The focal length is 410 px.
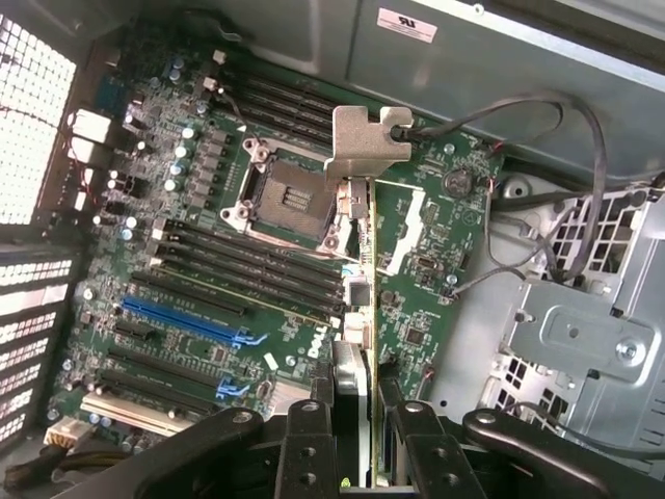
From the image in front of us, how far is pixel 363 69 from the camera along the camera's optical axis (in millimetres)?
273

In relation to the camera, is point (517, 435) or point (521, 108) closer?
point (517, 435)

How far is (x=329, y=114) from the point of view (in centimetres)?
31.0

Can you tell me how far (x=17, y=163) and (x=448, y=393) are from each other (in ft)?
1.148

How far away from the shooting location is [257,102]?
30.8cm

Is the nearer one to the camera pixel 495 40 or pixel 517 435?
pixel 517 435

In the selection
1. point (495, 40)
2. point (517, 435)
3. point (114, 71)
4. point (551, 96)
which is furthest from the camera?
point (114, 71)

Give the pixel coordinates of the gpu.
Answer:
(362, 239)

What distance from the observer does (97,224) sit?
304 millimetres

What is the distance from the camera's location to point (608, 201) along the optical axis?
11.06 inches

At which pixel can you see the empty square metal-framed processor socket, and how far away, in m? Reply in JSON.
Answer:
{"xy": [283, 198], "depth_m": 0.312}

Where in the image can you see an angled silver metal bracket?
[366,140]

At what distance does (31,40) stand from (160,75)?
0.090 metres

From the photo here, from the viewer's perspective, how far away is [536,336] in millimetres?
242

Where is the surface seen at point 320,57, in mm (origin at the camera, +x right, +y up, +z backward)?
(-7, 135, -278)

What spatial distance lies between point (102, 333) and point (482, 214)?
311mm

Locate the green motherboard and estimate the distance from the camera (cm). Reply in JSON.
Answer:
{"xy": [208, 260], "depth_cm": 31.2}

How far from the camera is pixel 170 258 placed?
1.007ft

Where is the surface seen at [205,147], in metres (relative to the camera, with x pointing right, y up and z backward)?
(-0.096, 0.082, -0.310)

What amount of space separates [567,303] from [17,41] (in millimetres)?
345

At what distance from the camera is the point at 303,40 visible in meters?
0.262
